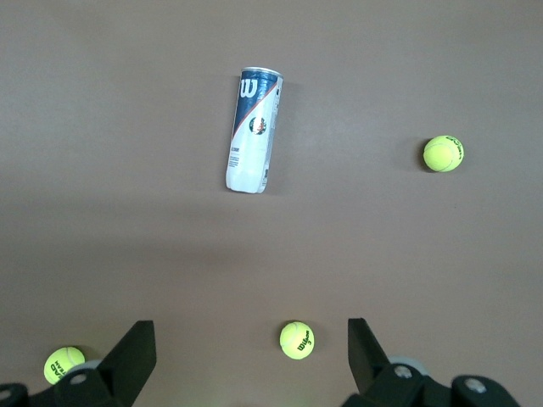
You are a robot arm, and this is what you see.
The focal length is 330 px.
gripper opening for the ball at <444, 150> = 68 millimetres.
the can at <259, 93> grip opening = 69 millimetres.
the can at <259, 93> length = 208 millimetres.
